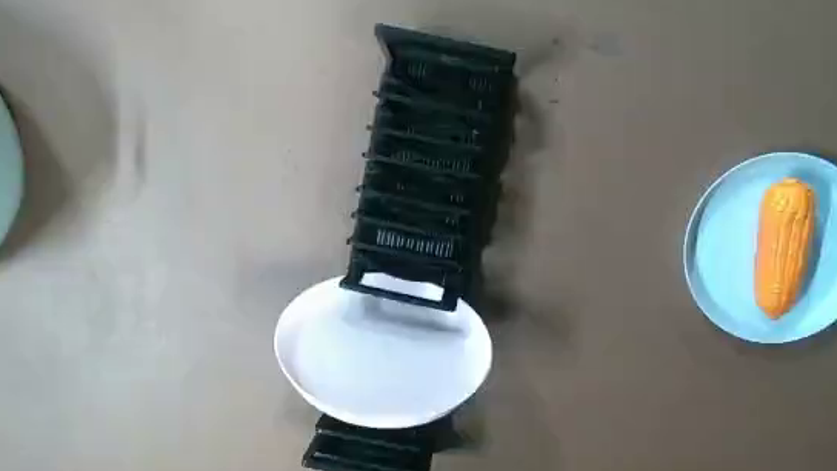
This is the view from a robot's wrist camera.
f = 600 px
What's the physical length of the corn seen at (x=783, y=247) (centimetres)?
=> 13.2 cm
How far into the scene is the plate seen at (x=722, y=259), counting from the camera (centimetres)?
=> 58.9 cm
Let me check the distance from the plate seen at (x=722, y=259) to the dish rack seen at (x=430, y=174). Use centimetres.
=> 29.9 cm
